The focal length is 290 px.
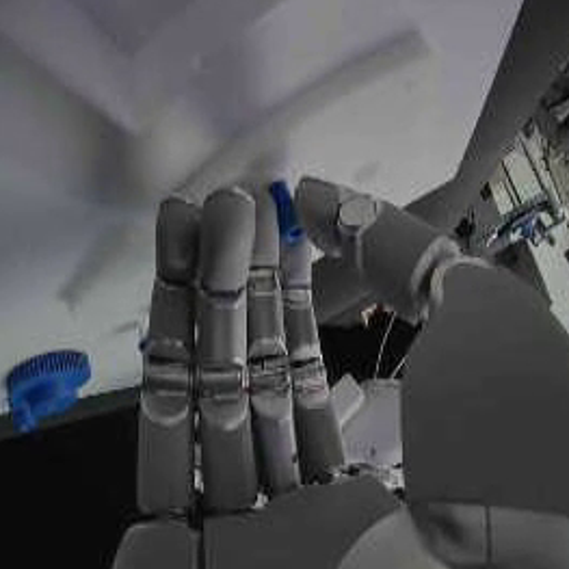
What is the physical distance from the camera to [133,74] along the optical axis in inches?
2.49

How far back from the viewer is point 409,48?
0.086m

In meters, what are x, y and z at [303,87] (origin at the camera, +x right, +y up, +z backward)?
(0.004, 0.052, -0.088)

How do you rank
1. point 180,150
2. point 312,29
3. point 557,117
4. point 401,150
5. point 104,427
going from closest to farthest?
point 312,29
point 180,150
point 401,150
point 104,427
point 557,117

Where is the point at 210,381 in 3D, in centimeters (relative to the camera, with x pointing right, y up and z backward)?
(-2.3, -2.4, -8.8)

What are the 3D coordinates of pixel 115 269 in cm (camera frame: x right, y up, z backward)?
(-8.1, 0.7, -12.9)

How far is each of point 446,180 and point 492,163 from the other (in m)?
0.065

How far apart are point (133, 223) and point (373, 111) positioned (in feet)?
0.340

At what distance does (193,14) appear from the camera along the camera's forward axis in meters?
0.057

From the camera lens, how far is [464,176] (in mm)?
223

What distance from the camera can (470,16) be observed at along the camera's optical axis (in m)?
0.076

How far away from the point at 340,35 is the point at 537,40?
0.119 m

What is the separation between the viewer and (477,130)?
159mm

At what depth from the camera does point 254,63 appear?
7.5 cm

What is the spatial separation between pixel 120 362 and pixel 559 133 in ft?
7.967

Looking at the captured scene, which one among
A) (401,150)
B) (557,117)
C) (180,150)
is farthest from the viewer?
(557,117)

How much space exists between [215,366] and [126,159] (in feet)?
0.194

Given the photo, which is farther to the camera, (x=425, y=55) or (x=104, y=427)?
(x=104, y=427)

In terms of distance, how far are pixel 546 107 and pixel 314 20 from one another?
2.353 meters

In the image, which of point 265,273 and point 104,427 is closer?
point 265,273

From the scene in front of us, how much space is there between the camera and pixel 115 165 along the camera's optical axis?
84mm

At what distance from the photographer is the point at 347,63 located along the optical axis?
0.085 m

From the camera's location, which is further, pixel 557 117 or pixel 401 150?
pixel 557 117
